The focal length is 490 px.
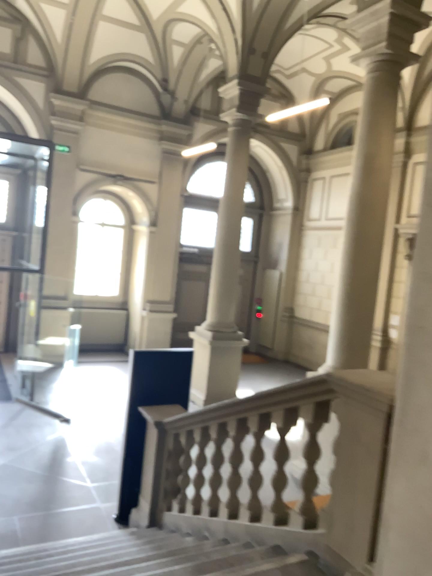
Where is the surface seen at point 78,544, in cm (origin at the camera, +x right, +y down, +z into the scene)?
(-104, 200, 370)

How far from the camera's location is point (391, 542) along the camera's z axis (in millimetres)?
1843

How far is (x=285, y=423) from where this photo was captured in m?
3.14

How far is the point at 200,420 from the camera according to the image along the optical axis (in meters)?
3.96

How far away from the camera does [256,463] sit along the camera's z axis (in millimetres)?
3391

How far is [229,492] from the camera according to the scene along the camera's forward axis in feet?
11.9

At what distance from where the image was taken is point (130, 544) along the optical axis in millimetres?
3572

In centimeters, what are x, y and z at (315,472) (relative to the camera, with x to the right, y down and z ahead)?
(57, 109, 277)

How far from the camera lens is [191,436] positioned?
164 inches

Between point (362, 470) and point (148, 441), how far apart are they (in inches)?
113

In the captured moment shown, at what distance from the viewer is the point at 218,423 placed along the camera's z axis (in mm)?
3719

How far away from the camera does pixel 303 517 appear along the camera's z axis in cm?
285

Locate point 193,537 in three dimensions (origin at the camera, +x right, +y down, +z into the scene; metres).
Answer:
(-0.15, 1.82, 3.45)

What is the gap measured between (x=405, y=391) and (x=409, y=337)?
0.69 feet
